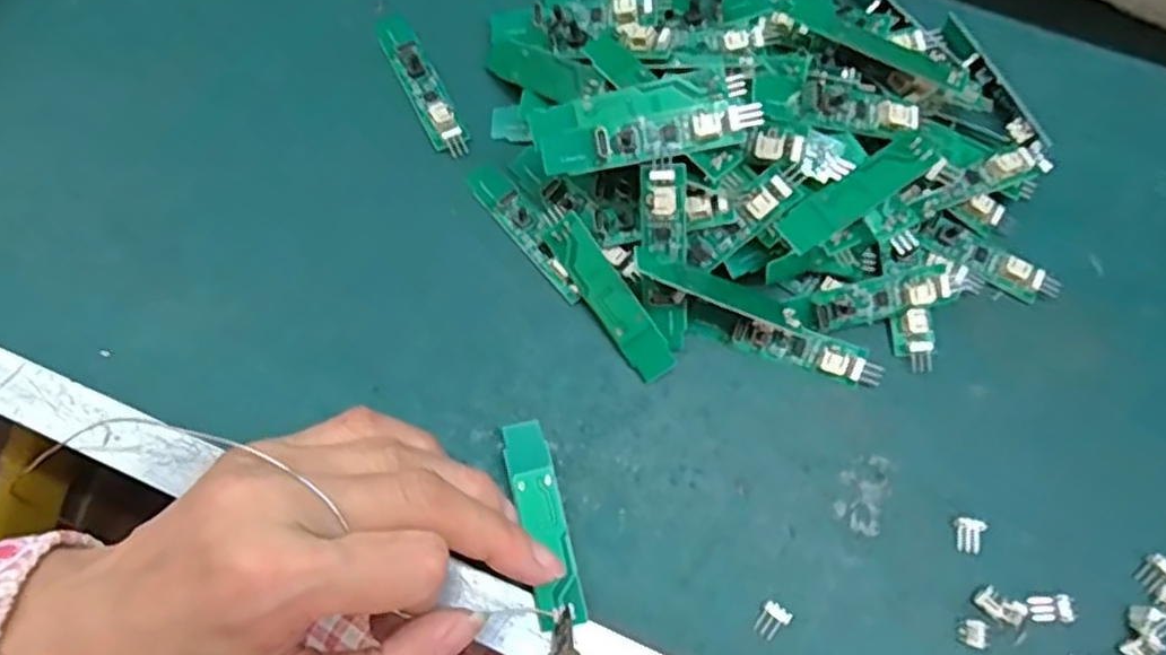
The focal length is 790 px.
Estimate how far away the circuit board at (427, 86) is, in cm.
30.3
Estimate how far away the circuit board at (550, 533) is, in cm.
24.7
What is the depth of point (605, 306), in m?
0.269
